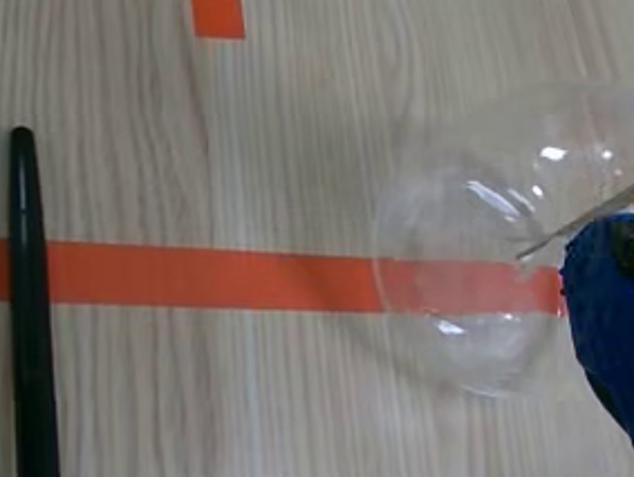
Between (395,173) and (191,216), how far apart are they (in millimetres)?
82

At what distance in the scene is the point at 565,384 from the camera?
326 mm

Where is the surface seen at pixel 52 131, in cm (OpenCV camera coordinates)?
(-8.5, -3.5, 27.8)

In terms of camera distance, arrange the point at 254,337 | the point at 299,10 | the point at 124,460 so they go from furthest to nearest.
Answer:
the point at 299,10 → the point at 254,337 → the point at 124,460

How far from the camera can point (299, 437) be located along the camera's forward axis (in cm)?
27.7

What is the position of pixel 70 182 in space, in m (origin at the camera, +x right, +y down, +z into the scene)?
(-0.078, -0.018, 0.274)

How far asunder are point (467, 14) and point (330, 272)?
0.14 meters

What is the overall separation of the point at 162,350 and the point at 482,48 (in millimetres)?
191

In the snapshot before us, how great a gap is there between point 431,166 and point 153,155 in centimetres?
10.7

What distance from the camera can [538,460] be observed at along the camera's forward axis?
0.31m

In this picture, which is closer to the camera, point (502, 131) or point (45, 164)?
point (45, 164)

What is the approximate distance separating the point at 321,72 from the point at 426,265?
0.270 feet

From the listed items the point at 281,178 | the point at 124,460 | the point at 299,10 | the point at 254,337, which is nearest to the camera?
the point at 124,460

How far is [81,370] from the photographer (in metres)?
0.26

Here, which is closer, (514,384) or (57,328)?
(57,328)

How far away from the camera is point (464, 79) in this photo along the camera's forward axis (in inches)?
14.06

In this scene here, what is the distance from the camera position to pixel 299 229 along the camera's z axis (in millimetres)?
302

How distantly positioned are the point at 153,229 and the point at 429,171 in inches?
4.35

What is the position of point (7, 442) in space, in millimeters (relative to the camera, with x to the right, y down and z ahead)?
(-86, 57, 241)

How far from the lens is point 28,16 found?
0.942 ft

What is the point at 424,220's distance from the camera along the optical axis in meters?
0.32

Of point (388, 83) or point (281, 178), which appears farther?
point (388, 83)

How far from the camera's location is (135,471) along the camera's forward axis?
0.25 meters
